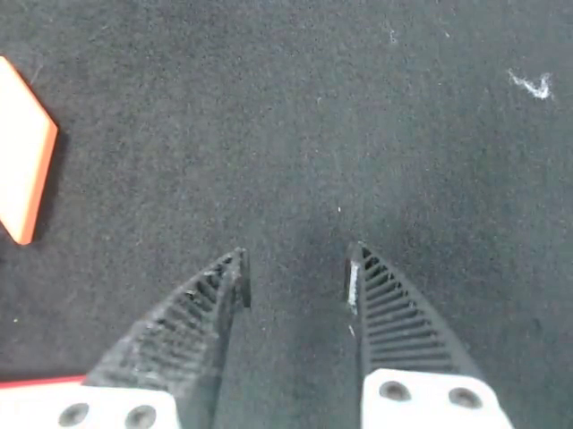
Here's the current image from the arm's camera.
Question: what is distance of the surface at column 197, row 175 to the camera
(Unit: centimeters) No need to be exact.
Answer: 17 centimeters

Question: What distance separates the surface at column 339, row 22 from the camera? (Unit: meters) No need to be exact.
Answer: 0.19 meters

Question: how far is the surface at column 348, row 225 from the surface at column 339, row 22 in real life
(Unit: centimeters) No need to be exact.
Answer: 9 centimeters

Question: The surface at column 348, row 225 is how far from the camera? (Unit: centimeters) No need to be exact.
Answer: 17 centimeters

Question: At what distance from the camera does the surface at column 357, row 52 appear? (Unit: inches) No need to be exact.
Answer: 7 inches

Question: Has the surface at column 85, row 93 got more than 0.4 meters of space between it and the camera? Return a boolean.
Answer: False

